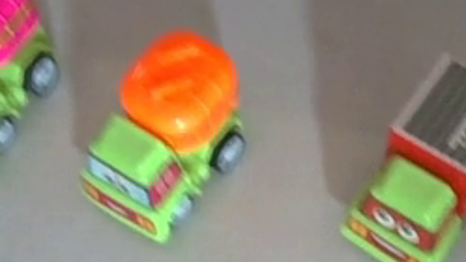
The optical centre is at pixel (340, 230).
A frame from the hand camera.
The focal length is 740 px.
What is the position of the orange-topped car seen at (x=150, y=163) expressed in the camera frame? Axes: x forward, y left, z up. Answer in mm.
189, 49, 17
